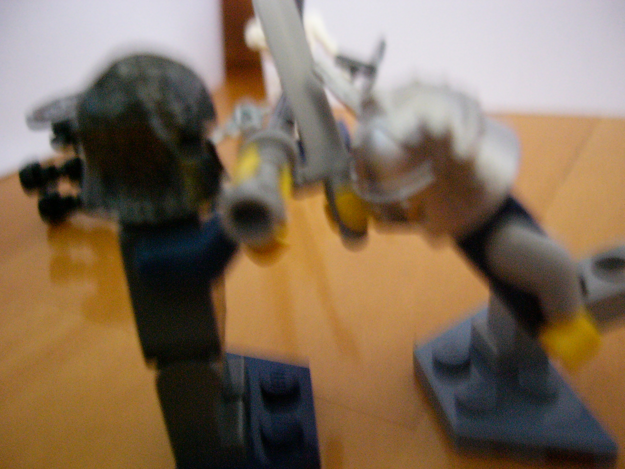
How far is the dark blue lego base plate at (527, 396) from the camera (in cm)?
8.4
